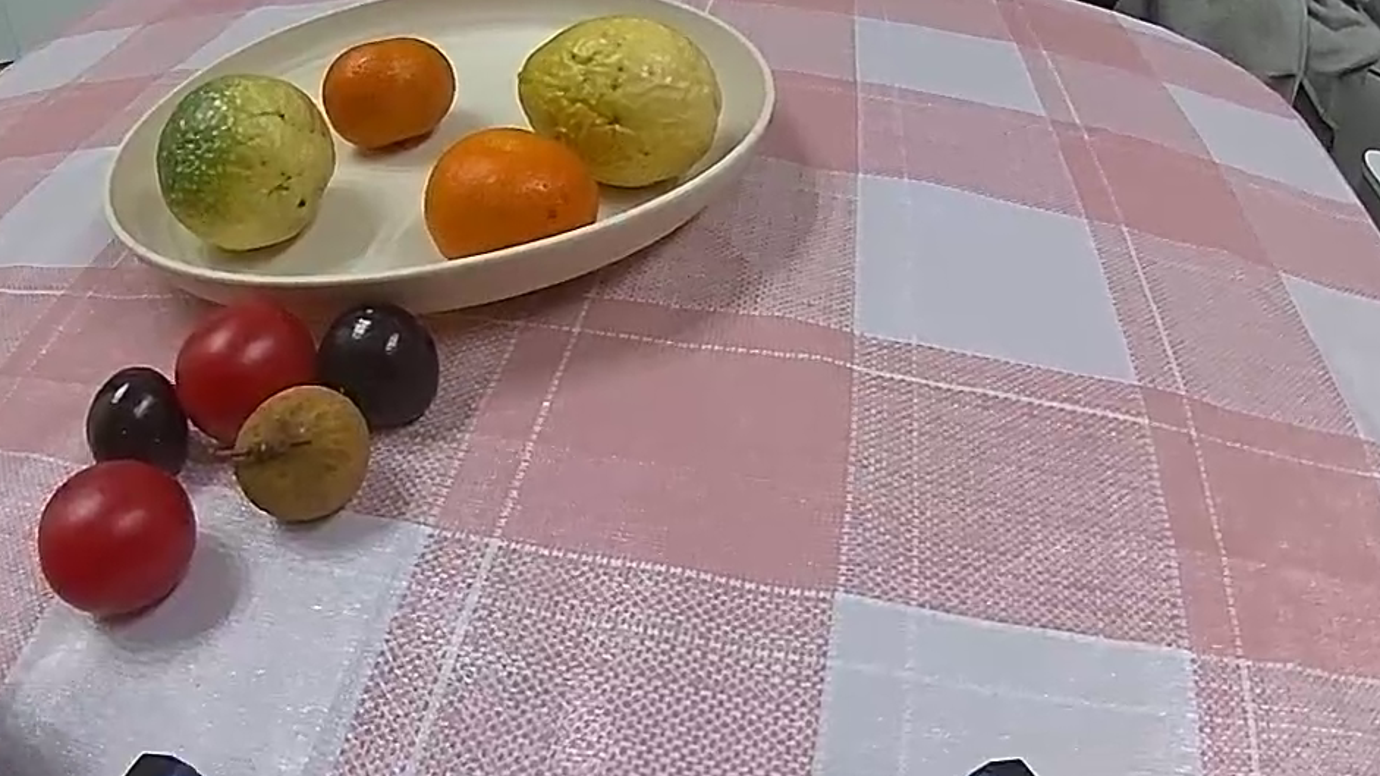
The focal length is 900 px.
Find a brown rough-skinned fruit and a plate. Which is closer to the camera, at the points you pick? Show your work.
Brown rough-skinned fruit: at (301, 456), depth ≈ 15.6 cm
Plate: at (365, 245), depth ≈ 22.4 cm
Compare the depths: 15.6 < 22.4
Answer: brown rough-skinned fruit
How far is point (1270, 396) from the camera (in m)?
0.180
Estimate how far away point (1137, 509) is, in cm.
16.1
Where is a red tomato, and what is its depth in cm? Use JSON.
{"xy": [113, 530], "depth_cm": 14.3}
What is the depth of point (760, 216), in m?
0.228
